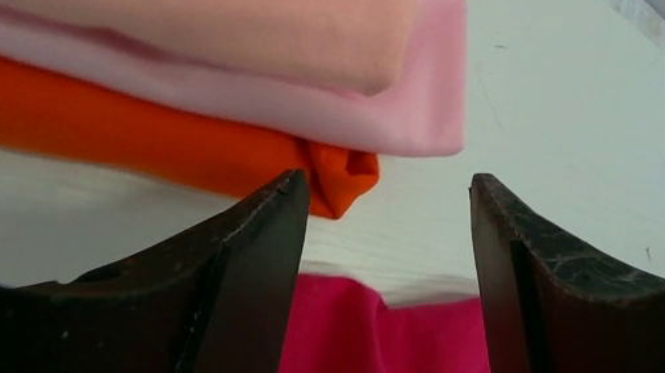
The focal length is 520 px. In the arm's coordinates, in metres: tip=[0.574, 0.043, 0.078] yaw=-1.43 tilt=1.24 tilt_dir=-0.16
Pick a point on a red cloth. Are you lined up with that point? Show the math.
Red cloth: pixel (369, 369)
Spot straight below the gripper: (323, 193)
Offset right in the picture ≈ 0.023 m
Offset up in the picture ≈ -0.059 m
Picture right, in the arm's axes = (cos(yaw), sin(yaw)) = (cos(-1.43), sin(-1.43)) = (0.140, -0.990)
Picture up, in the arm's axes = (-sin(yaw), cos(yaw)) = (0.990, 0.140)
Move = offset right · picture right + offset up · picture up = 0.023 · (0.140, -0.990) + (-0.059) · (0.990, 0.140) = (-0.055, -0.031) m
Goal = tip + move = (0.574, 0.043) + (-0.055, -0.031) = (0.519, 0.012) m
Length of the move = √((-0.055)² + (-0.031)²) = 0.063 m
Lined up (within 0.02 m)? 0.063 ≥ 0.02, so no
